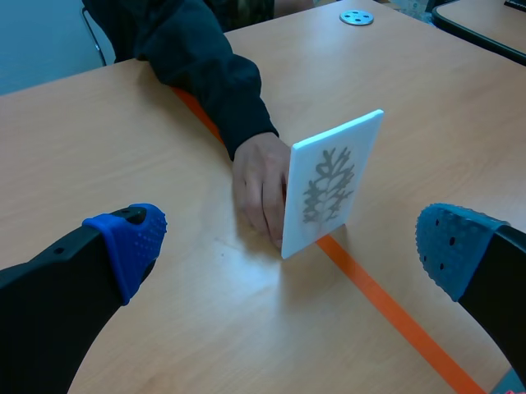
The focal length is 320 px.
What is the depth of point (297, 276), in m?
0.325
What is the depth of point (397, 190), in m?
0.406
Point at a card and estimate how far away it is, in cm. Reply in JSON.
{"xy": [330, 183], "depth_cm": 28.6}
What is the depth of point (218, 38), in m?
0.455
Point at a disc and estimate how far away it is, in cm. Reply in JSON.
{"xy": [356, 16], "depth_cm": 73.8}
